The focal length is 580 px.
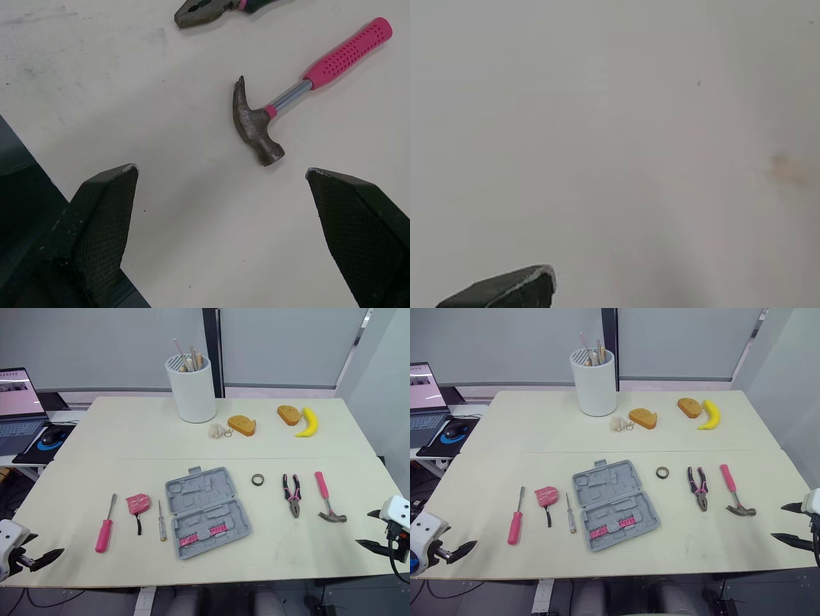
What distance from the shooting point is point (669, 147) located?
160mm

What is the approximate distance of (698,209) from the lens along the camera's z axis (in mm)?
152

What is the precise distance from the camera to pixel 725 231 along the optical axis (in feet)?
0.48

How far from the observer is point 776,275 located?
138mm

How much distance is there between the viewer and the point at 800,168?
0.14 meters

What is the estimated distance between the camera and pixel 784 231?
0.463ft

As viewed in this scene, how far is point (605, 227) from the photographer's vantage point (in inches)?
6.28

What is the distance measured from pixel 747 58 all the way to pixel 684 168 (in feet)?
0.12

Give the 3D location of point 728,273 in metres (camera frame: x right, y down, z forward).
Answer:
(0.029, 0.031, 0.143)

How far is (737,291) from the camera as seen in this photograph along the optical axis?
0.14 meters

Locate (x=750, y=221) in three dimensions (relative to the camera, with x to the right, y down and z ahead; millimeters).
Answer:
(35, 17, 145)

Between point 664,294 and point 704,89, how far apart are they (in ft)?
0.19

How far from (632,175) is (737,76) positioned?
0.04 meters

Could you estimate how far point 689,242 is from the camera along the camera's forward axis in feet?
0.49

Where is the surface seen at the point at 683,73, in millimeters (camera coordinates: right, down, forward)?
(20, -22, 166)
